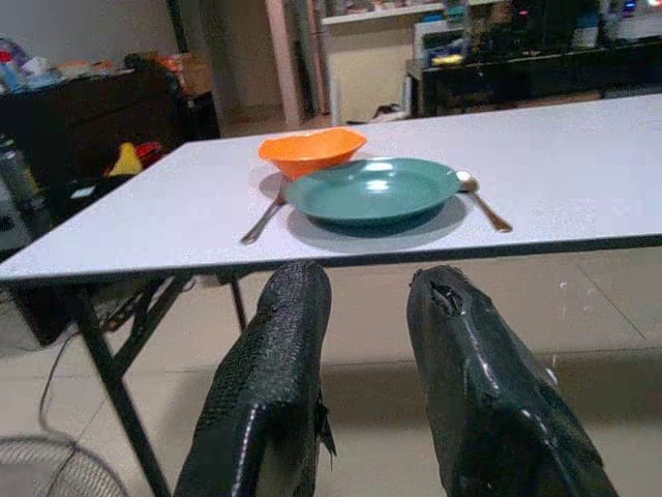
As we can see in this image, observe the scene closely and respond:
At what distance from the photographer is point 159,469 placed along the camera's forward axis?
2.403 ft

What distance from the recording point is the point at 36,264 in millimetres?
514

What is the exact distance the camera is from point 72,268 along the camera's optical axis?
1.604 ft

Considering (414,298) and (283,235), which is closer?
(414,298)

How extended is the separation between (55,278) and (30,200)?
3.825 feet

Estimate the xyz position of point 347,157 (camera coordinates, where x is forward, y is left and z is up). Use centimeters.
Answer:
(59.2, -2.0, 12.9)

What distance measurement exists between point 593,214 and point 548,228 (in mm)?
60

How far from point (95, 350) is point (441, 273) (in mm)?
633

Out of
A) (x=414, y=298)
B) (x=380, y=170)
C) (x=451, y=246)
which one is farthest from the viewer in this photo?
(x=380, y=170)

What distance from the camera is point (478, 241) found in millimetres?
425

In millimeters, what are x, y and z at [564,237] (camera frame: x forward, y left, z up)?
(415, -230, 12)

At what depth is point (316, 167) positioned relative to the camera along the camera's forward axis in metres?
0.58

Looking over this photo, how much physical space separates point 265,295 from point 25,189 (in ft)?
5.41

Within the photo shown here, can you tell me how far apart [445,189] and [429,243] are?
106 mm

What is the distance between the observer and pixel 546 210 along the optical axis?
46.5cm

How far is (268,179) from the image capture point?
2.231 feet

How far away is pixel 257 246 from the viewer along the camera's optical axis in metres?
0.48

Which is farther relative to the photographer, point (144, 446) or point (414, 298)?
point (144, 446)

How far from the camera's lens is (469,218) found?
0.47m

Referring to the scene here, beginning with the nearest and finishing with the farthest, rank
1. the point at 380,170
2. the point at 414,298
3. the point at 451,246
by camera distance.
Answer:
the point at 414,298 → the point at 451,246 → the point at 380,170

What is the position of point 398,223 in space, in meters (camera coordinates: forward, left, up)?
(0.482, -0.075, 0.030)
